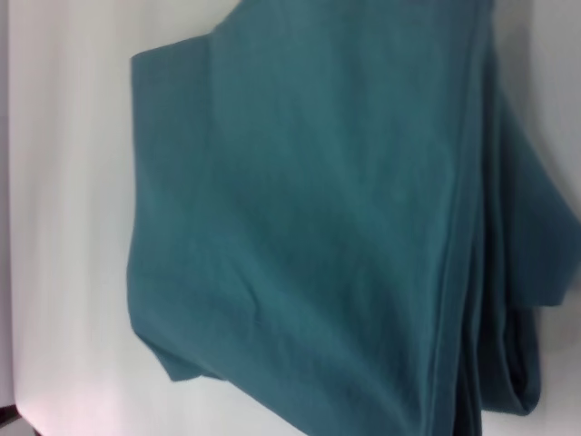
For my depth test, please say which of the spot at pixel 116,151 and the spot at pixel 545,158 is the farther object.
the spot at pixel 116,151
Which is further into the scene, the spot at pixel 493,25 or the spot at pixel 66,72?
the spot at pixel 66,72
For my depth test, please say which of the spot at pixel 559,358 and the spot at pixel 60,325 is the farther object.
the spot at pixel 60,325
